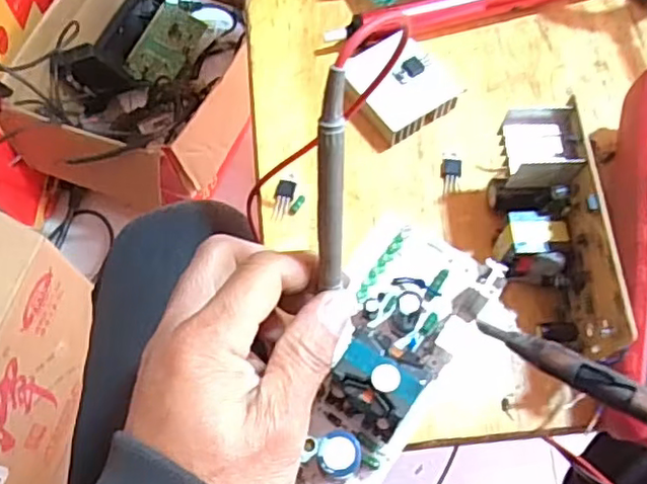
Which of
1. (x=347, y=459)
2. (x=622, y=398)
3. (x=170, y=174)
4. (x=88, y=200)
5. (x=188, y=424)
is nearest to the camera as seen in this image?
(x=622, y=398)

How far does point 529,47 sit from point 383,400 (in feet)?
0.790

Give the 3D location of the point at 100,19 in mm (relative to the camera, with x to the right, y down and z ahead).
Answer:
(-322, -322, 948)

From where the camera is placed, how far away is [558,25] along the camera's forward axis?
1.300ft

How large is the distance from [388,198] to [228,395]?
152 mm

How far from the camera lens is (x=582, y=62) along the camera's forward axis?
1.262ft

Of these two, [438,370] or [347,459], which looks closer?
[347,459]

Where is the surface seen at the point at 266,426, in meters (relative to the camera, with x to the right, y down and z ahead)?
(-0.021, 0.069, 0.243)

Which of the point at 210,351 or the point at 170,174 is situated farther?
the point at 170,174

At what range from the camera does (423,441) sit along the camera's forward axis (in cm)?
30.2

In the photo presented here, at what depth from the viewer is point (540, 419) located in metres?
0.306

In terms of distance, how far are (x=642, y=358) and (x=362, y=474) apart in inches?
5.15

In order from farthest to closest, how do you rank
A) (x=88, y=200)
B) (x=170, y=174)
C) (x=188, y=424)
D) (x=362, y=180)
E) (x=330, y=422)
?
1. (x=88, y=200)
2. (x=170, y=174)
3. (x=362, y=180)
4. (x=330, y=422)
5. (x=188, y=424)

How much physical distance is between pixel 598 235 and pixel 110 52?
0.861 metres

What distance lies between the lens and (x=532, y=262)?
0.311 metres

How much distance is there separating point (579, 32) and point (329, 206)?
0.232 metres

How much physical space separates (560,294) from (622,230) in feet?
0.136

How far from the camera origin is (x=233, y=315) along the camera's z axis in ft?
0.842

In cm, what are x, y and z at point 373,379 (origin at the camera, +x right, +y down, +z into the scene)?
(2.1, 5.7, 27.2)

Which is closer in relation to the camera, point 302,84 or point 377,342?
point 377,342

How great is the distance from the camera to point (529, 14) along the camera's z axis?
0.399m

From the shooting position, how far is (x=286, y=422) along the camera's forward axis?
24.7 centimetres

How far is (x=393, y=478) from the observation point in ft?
2.673
